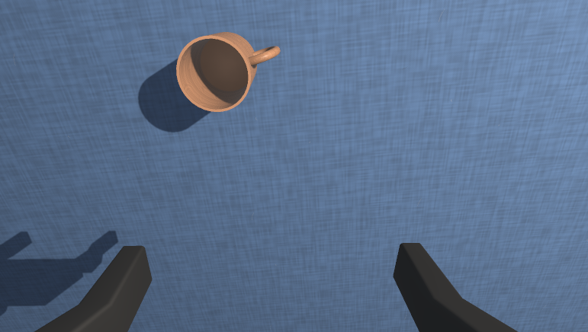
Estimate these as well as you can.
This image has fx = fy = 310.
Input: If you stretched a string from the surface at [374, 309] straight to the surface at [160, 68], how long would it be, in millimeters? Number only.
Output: 628
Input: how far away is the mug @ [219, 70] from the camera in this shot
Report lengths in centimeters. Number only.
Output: 43.9
